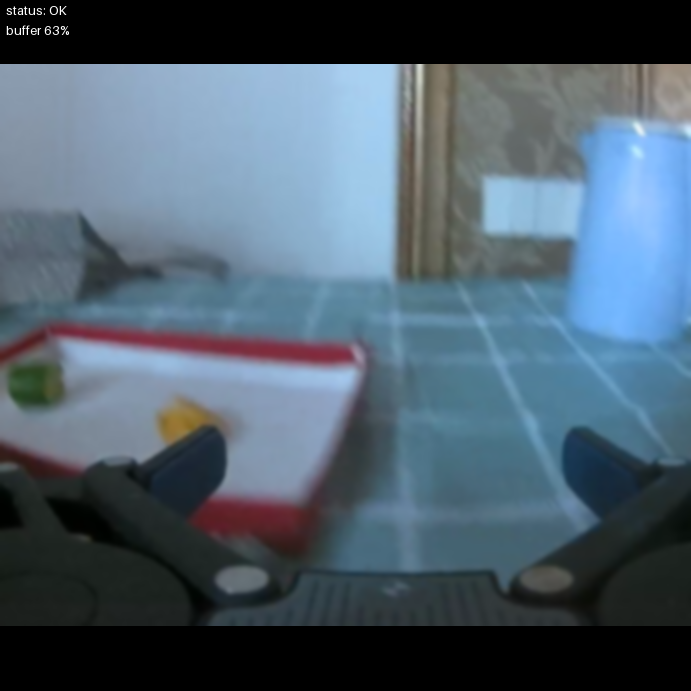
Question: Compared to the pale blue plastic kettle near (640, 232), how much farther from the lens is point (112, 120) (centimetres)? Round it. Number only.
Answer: 34

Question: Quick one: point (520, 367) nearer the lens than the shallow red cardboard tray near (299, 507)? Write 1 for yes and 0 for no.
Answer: 0

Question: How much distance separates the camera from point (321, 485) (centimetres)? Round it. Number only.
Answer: 25

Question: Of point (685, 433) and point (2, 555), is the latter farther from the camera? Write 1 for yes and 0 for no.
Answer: 0

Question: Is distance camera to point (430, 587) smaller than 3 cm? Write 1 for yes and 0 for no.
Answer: 0

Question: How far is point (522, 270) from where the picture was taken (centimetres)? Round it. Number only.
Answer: 78

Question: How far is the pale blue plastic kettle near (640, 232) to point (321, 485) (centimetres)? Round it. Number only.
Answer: 42

